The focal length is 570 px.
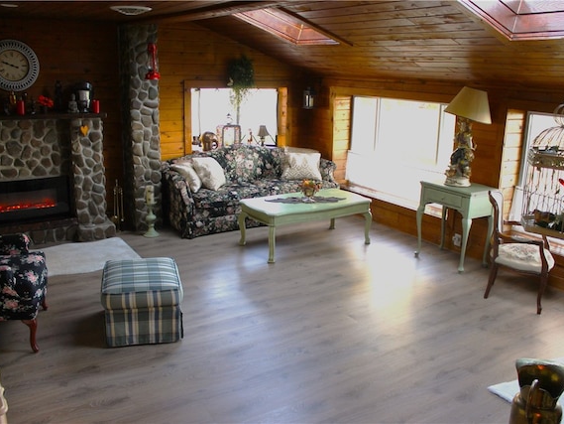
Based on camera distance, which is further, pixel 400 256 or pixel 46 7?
pixel 400 256

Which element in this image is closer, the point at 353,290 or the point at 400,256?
the point at 353,290

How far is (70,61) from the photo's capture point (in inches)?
255

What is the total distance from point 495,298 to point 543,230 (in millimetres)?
2916

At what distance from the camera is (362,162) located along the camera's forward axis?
7.87 metres

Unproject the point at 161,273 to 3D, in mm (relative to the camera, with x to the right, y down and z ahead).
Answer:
(-893, 454, 4239)

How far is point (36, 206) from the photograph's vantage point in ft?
21.2

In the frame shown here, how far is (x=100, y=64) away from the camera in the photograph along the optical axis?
21.8ft

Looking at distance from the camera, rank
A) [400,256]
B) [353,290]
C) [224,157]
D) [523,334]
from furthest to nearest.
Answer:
[224,157] → [400,256] → [353,290] → [523,334]

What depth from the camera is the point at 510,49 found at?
4718 mm

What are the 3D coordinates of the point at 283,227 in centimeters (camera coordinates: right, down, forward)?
(3, 20, 715)

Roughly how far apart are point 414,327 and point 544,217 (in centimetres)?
226

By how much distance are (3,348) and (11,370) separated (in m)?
0.37

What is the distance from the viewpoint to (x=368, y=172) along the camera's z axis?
7.79m

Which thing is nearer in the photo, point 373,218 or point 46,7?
point 46,7

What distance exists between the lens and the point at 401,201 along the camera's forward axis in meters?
7.17

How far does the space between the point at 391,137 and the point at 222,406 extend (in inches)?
193

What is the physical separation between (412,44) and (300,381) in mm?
3396

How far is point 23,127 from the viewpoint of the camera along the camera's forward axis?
20.1ft

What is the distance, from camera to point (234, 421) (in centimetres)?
328

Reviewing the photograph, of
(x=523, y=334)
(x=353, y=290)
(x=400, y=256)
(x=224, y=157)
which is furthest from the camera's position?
(x=224, y=157)

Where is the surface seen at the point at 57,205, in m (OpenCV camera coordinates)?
(-2.56, -0.08, 6.58)

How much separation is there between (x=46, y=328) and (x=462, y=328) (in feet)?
10.6
